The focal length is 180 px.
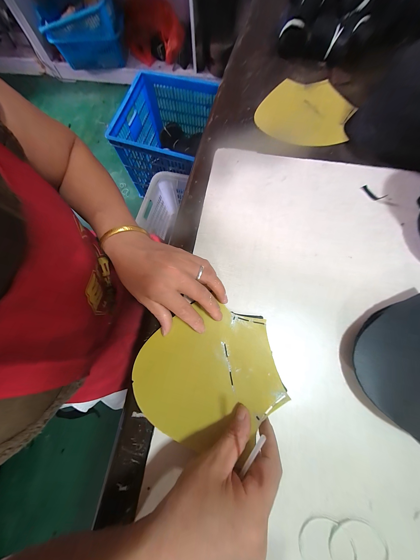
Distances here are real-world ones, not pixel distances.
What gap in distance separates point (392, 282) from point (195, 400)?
0.315 m

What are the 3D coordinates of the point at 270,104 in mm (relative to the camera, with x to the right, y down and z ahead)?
(115, -333, 339)

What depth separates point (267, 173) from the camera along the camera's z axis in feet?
0.999

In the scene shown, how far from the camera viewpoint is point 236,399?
8.29 inches

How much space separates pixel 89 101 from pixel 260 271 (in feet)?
6.591

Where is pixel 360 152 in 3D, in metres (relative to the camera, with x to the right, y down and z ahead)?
(0.259, -0.219, 0.306)

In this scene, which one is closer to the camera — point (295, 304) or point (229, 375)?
point (229, 375)

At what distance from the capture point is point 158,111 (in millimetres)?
1065

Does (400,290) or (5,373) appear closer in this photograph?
(5,373)

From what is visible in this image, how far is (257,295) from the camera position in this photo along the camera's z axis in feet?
0.838

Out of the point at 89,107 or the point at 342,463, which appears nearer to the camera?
the point at 342,463

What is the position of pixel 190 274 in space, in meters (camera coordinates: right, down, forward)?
(-0.023, -0.006, 0.211)

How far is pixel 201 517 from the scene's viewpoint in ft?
0.440

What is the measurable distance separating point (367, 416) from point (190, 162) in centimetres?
95.0

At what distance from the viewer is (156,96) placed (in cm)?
102.0

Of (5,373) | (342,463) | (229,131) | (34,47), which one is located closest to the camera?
(5,373)

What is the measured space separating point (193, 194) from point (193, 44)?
1.793 meters

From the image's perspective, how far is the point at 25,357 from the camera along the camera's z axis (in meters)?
0.137

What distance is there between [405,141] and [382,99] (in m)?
0.110

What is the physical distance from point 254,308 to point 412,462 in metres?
0.237

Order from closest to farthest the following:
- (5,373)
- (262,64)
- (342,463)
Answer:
(5,373)
(342,463)
(262,64)

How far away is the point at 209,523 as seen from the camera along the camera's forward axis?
0.131 meters

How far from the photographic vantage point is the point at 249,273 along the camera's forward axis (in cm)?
26.5
